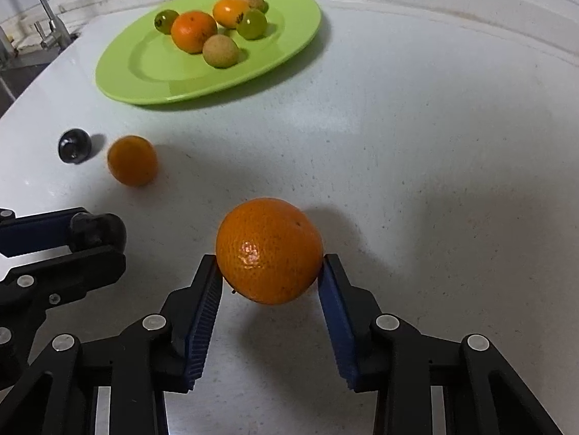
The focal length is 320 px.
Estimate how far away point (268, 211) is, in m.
0.110
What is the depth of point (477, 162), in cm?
16.4
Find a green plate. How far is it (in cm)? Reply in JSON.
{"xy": [141, 69], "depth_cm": 26.6}
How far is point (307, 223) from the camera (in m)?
0.110
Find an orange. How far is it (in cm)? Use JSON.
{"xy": [269, 247], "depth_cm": 10.1}
